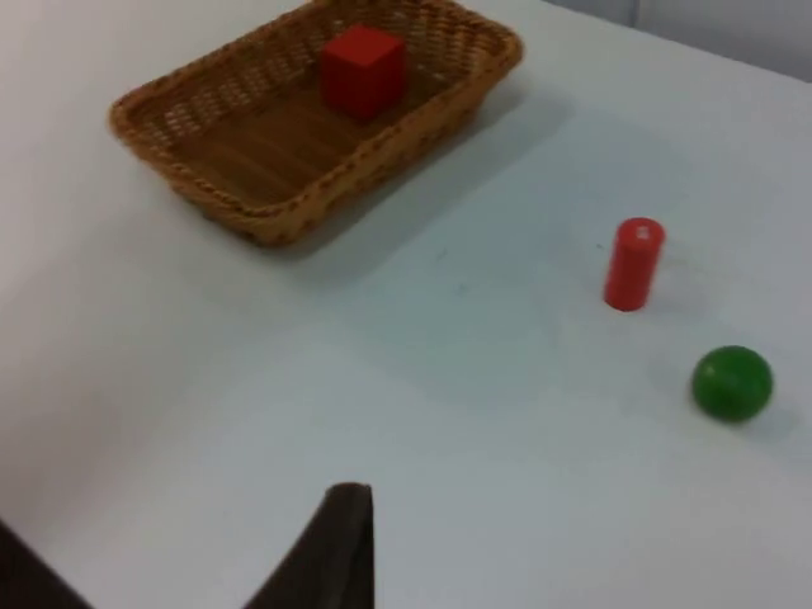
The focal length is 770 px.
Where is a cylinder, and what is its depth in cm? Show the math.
Pixel: (632, 264)
Edges: (618, 310), (646, 217)
Apparent span = √((646 - 618)² + (310 - 217)²) = 97 px
Physical span ≈ 6.4 cm
Depth = focal length × physical span / apparent span = 770 × 6.4 / 97 = 50.8 cm
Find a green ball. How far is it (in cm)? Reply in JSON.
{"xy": [731, 382], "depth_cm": 42.7}
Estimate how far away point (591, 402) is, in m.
0.456
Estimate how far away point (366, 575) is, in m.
0.094
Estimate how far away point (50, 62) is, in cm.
73.5
